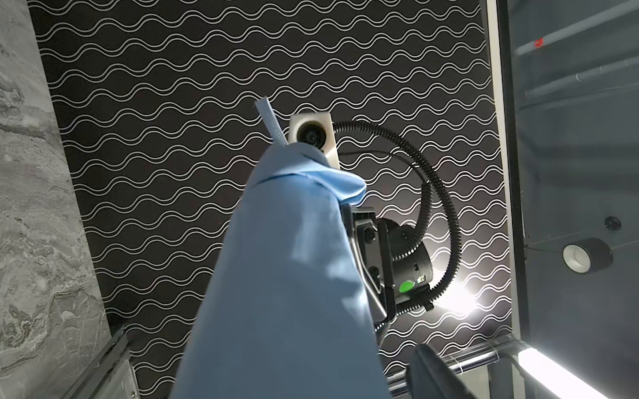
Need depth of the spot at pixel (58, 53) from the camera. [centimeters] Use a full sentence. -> The spot at pixel (58, 53) appears at a camera distance of 56.2cm.
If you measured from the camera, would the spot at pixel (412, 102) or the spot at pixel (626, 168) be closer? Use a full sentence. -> Out of the spot at pixel (412, 102) and the spot at pixel (626, 168), closest to the camera is the spot at pixel (412, 102).
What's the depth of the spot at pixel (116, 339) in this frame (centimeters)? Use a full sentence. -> The camera sees the spot at pixel (116, 339) at a depth of 59.4cm.
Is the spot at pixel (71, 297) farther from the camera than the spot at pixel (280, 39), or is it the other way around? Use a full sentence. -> Between the spot at pixel (71, 297) and the spot at pixel (280, 39), the one lying at greater depth is the spot at pixel (280, 39).
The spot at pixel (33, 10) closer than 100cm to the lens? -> yes
